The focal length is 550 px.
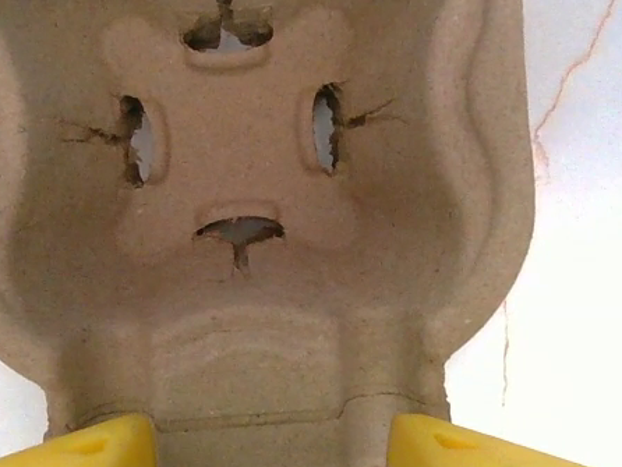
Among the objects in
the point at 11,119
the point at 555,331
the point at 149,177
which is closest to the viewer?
the point at 11,119

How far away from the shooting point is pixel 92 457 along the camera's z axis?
0.07m

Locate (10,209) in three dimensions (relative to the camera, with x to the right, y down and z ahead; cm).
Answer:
(-5.2, -0.4, 9.0)

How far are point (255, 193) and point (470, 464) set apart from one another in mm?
80

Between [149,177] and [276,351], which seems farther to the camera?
[149,177]

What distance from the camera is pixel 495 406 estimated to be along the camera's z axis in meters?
0.17

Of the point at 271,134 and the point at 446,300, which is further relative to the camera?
the point at 271,134

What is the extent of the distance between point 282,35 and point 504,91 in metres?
0.06

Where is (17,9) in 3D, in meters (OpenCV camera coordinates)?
(-0.052, -0.040, 0.093)

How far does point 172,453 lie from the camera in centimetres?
9.2

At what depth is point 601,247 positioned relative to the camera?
166 millimetres

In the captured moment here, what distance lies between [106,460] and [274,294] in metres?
0.04

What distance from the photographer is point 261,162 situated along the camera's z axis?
0.439 feet

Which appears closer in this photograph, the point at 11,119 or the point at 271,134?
the point at 11,119

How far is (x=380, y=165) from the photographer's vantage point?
119 millimetres

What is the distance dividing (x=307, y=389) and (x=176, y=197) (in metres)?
0.06

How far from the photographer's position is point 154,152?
129mm

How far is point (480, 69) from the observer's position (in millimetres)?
97

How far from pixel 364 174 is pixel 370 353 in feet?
0.14

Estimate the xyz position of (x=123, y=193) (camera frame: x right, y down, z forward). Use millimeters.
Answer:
(-44, -9, 124)

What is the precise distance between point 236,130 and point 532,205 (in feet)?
0.23

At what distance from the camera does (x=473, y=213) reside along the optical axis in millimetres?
99

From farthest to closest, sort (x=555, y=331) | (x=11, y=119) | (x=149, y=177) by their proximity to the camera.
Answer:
(x=555, y=331) > (x=149, y=177) > (x=11, y=119)
